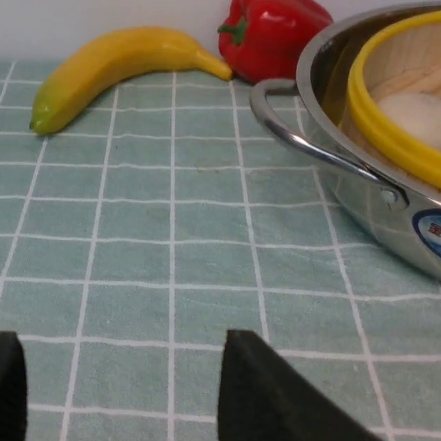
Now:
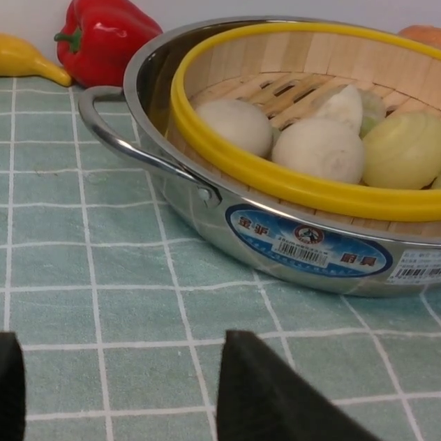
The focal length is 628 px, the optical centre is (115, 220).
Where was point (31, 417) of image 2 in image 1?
[198, 418]
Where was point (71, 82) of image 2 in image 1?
[232, 76]
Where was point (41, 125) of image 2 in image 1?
[202, 120]
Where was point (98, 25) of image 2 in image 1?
[264, 15]
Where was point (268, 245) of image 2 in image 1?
out of view
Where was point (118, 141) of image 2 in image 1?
[294, 137]
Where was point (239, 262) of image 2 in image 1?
[422, 273]
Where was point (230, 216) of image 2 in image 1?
[418, 222]
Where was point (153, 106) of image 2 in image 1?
[327, 100]
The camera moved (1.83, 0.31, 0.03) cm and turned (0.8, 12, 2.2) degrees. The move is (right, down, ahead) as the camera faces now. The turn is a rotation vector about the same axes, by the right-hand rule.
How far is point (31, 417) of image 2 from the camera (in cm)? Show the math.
Same point in image 1: (198, 418)
Lens distortion: small
Corrected for the turn = (198, 418) rotated by (-0.8, -12, -2.2) degrees = (74, 426)
Disparity in x = 74 - 31 = 43 px
Pixels from centre = 74 - 115 = -41 px
Depth = (focal length * move right - pixels from centre * move ahead) / disparity = (628 * 1.83 - (-41) * 0.03) / 43 = (1149.24 - (-1.23)) / 43 = 1150.47 / 43 = 26.8 cm
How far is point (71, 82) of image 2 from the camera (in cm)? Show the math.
Same point in image 1: (232, 76)
Lens distortion: small
Corrected for the turn = (232, 76) rotated by (-0.8, -12, -2.2) degrees = (94, 86)
Disparity in x = 94 - 71 = 23 px
Pixels from centre = 94 - 115 = -21 px
Depth = (focal length * move right - pixels from centre * move ahead) / disparity = (628 * 1.83 - (-21) * 0.03) / 23 = (1149.24 - (-0.63)) / 23 = 1149.87 / 23 = 50.0 cm
